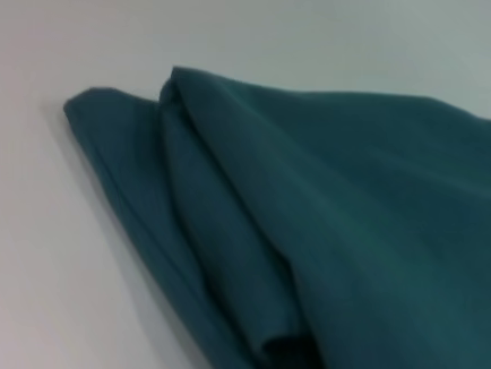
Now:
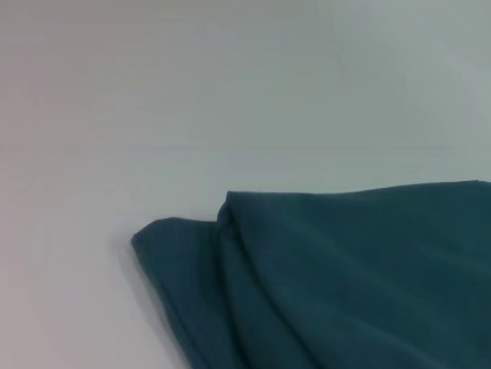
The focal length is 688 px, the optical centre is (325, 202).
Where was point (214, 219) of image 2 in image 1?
[154, 97]
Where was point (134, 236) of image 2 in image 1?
[67, 101]
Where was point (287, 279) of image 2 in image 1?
[231, 153]
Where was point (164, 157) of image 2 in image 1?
[104, 36]
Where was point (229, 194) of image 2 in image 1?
[174, 70]
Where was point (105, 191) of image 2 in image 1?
[38, 59]
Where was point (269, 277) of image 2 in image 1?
[212, 150]
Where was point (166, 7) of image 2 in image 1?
out of view
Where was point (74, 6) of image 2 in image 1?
out of view
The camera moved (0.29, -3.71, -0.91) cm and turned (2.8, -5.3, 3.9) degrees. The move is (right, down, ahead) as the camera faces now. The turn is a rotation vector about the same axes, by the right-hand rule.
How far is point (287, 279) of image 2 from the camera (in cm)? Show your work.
Same point in image 1: (231, 153)
Lens distortion: small
With the camera's turn undone = (231, 153) rotated by (-2.8, 5.3, -3.9) degrees = (293, 191)
Disparity in y = 191 - 279 = -88 px
Pixels from centre = 191 - 202 = -11 px
Depth = (focal length * move down - pixels from centre * move ahead) / disparity = (688 * (-3.71) - (-11) * (-0.91)) / (-88) = (-2552.48 - 10.01) / (-88) = -2562.49 / (-88) = 29.1 cm
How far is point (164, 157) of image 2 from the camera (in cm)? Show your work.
Same point in image 1: (104, 36)
Lens distortion: small
With the camera's turn undone = (104, 36) rotated by (-2.8, 5.3, -3.9) degrees = (165, 88)
Disparity in y = 88 - 157 = -69 px
Pixels from centre = 88 - 202 = -114 px
Depth = (focal length * move down - pixels from centre * move ahead) / disparity = (688 * (-3.71) - (-114) * (-0.91)) / (-69) = (-2552.48 - 103.74) / (-69) = -2656.22 / (-69) = 38.5 cm
